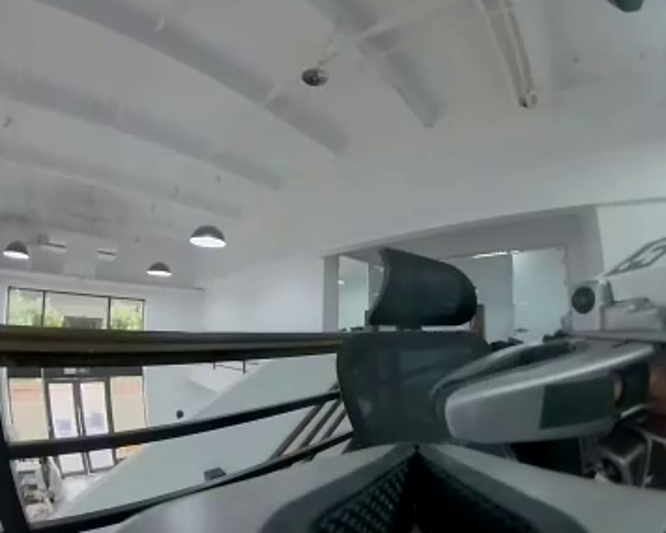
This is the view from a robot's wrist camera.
- closer to viewer pixel [376, 315] vs pixel [564, 184]: pixel [376, 315]
- pixel [251, 444] depth estimate (m): 2.28
- distance pixel [251, 444] to pixel [564, 184] (m): 3.80
- nearer item, pixel [227, 221] vs pixel [446, 191]: pixel [446, 191]
